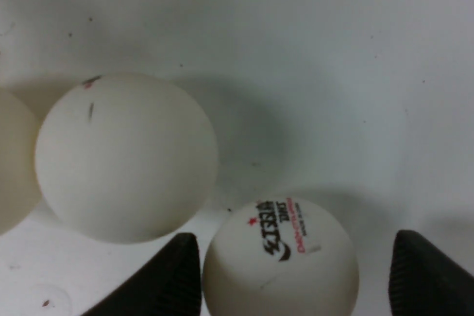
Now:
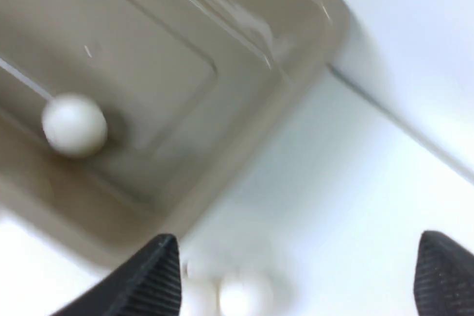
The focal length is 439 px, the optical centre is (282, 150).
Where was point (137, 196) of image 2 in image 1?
out of view
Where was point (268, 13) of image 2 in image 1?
out of view
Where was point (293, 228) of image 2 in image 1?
out of view
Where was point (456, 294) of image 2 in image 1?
on the gripper
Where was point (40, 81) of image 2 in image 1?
out of view
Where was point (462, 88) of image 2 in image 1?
out of view
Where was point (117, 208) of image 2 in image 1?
out of view
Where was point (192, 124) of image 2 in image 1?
out of view
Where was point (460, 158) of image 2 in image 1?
out of view
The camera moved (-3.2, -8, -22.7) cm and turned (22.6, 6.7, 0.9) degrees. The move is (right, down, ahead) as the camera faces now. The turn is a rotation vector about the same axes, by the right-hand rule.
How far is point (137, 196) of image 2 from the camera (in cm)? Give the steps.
Match in image 1: out of view, so can't triangulate
Depth by eye ~ 33.3 cm
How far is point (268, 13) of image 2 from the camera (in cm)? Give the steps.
Match in image 1: out of view, so can't triangulate
Depth by eye ~ 33.1 cm
